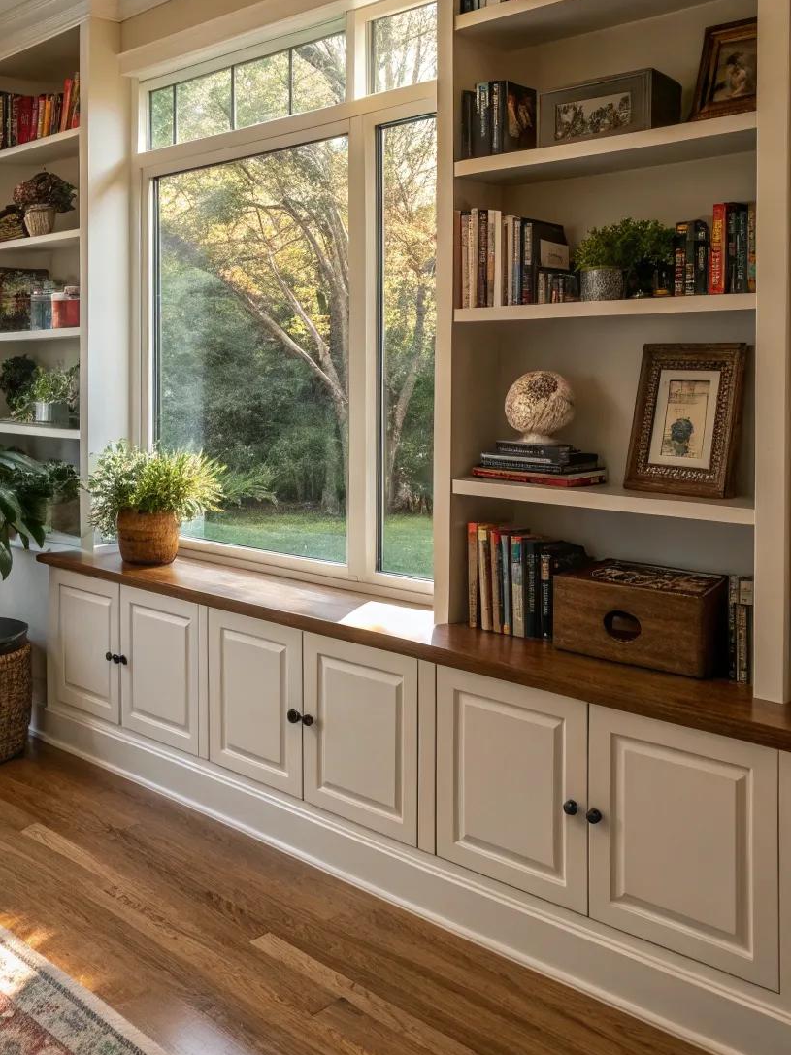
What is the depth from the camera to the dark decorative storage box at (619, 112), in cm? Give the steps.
Opposite edges: (539, 120), (682, 92)
Real span across the line of sight ≈ 34.0 cm
Apparent span = √((682 - 539)² + (120 - 92)²) = 146 px
Focal length ≈ 1060 px
Distance from the camera = focal length · real span / apparent span = 1060 · 34.0 / 146 = 246.8 cm
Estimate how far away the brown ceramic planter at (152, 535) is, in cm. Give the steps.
Opposite edges: (116, 537), (179, 537)
Real span across the line of sight ≈ 21.6 cm
Apparent span = 179 - 116 = 63 px
Distance from the camera = focal length · real span / apparent span = 1060 · 21.6 / 63 = 363.4 cm
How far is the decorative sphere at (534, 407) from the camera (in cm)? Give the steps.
Opposite edges: (538, 370), (538, 443)
Real span across the line of sight ≈ 18.4 cm
Apparent span = 443 - 370 = 73 px
Distance from the camera = focal length · real span / apparent span = 1060 · 18.4 / 73 = 267.2 cm
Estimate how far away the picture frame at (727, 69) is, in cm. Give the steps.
Opposite edges: (723, 23), (723, 116)
Real span across the line of sight ≈ 20.3 cm
Apparent span = 116 - 23 = 93 px
Distance from the camera = focal length · real span / apparent span = 1060 · 20.3 / 93 = 231.4 cm
